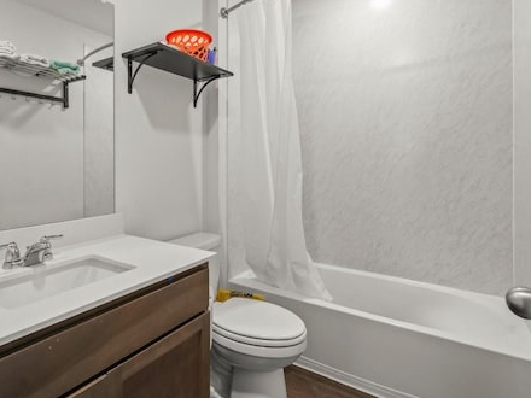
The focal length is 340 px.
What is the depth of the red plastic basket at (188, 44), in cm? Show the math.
Opposite edges: (166, 33), (209, 50)
Real span ~ 24.2 cm
Span in pixels = sqrt((209 - 166)**2 + (50 - 33)**2) = 46 px
Depth = focal length * real span / span in pixels = 340 * 24.2 / 46 = 178.9 cm
